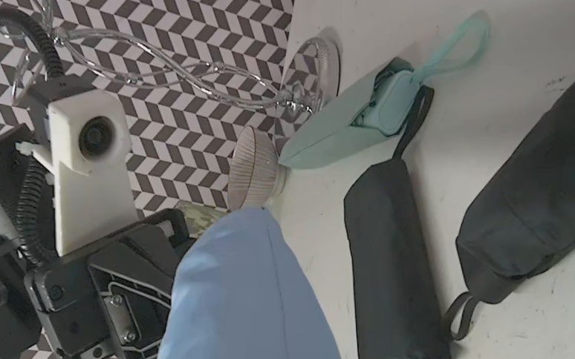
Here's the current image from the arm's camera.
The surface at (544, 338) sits 29.8 cm from the camera.
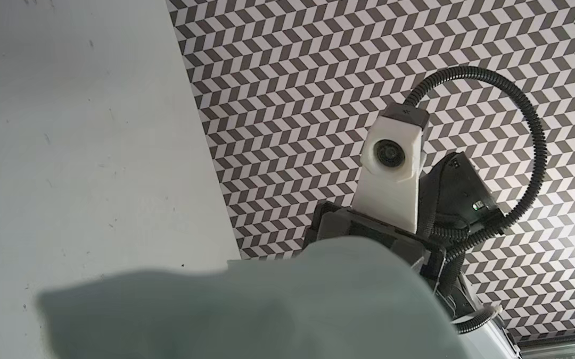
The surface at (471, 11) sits 59.2 cm from the camera.
